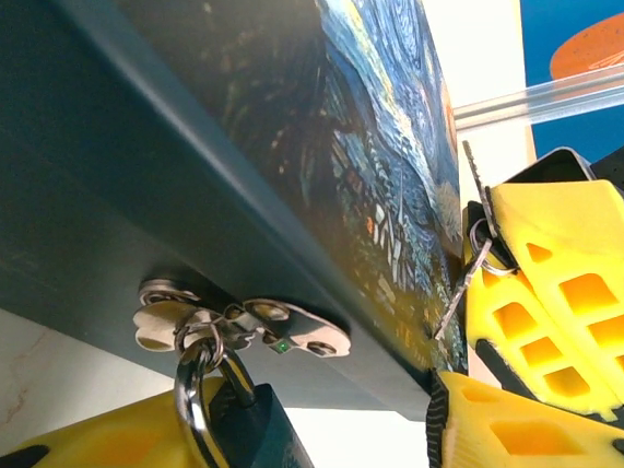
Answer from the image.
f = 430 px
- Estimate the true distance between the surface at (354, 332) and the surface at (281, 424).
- approximately 1.0in
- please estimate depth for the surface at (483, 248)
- approximately 4.2in
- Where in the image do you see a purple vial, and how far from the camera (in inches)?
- no purple vial in this image
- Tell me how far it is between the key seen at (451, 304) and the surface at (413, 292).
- approximately 1.1in
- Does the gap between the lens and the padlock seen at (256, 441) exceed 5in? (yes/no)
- no
